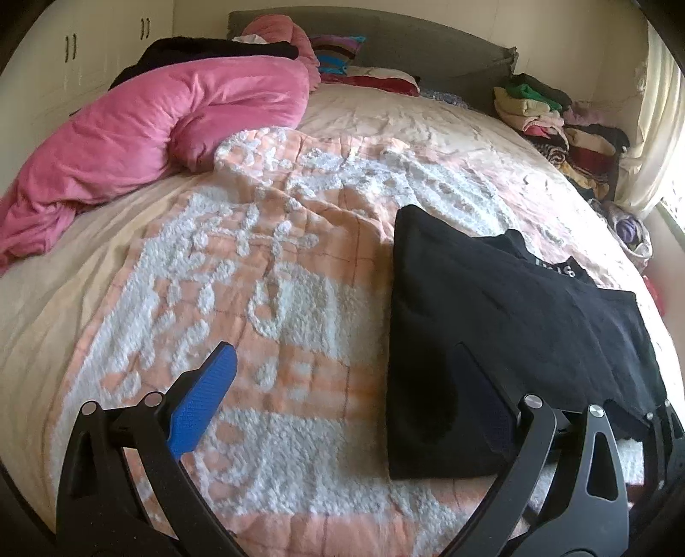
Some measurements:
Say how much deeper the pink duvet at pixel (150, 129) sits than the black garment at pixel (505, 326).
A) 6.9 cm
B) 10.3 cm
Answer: B
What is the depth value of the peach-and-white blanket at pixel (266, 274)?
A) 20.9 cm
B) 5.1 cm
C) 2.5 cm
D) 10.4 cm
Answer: A
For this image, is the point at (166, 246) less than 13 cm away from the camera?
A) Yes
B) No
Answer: B
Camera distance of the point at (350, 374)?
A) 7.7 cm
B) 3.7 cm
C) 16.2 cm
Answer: C
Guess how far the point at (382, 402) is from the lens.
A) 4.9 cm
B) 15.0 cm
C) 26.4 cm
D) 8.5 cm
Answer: B
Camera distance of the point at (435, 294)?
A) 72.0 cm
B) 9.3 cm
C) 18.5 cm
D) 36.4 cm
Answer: C
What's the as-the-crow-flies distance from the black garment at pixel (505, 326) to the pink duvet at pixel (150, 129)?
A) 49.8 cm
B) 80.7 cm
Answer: A
